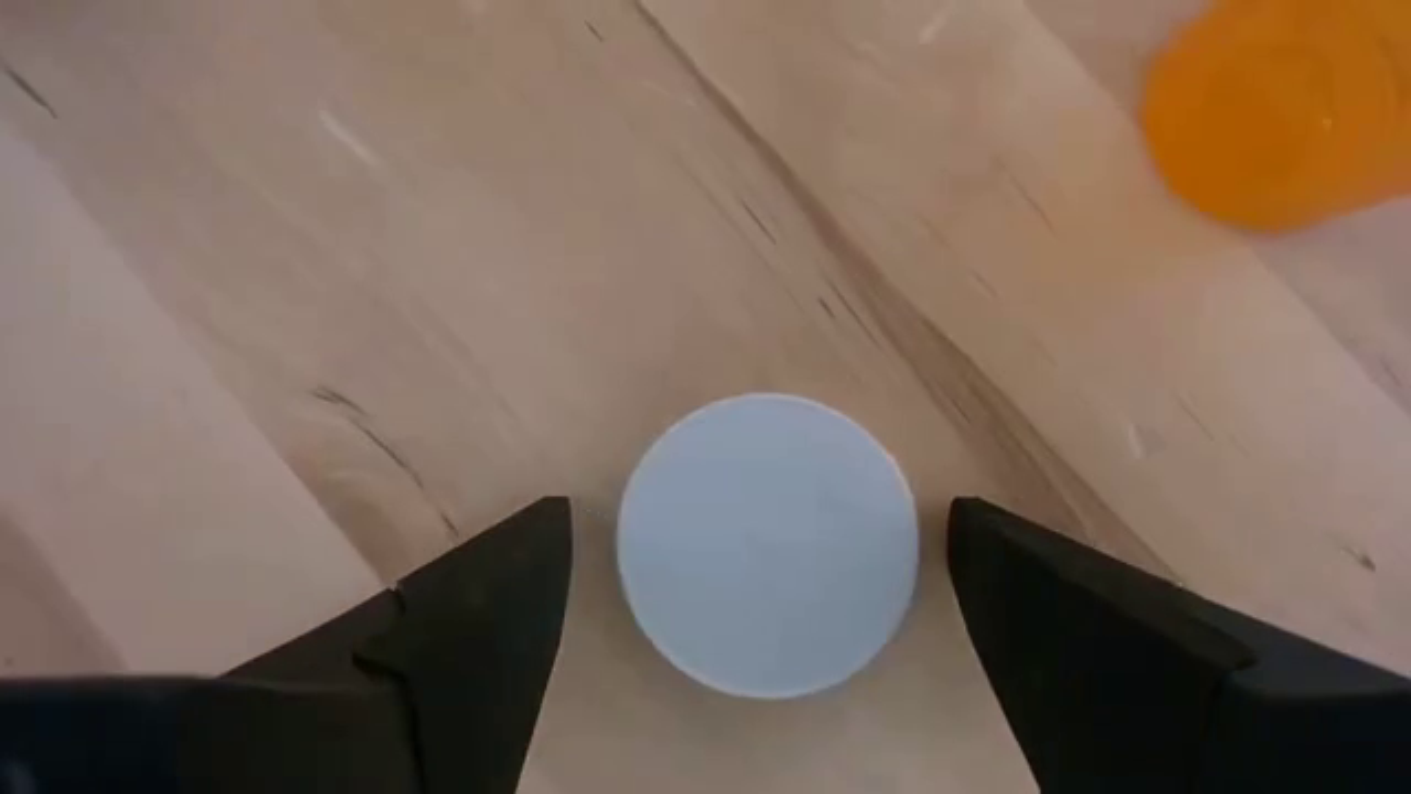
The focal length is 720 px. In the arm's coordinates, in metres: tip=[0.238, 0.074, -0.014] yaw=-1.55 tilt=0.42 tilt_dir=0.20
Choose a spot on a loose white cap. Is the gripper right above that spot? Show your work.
Loose white cap: pixel (766, 543)
Where the gripper would land: (770, 523)
Offset right in the image ≈ -0.001 m
Offset up in the image ≈ -0.003 m
Image right, in the arm's axes = (cos(yaw), sin(yaw)) = (cos(-1.55), sin(-1.55)) = (0.021, -1.000)
Image up, in the arm's axes = (-sin(yaw), cos(yaw)) = (1.000, 0.021)
Move = offset right * image right + offset up * image up = -0.001 * (0.021, -1.000) + (-0.003) * (1.000, 0.021) = (-0.003, 0.001) m
Goal = tip + move = (0.238, 0.074) + (-0.003, 0.001) = (0.235, 0.075) m
Distance to move = sqrt((-0.003)^2 + 0.001^2) = 0.003 m
Lined up (within 0.02 m)? 0.003 < 0.02, so yes
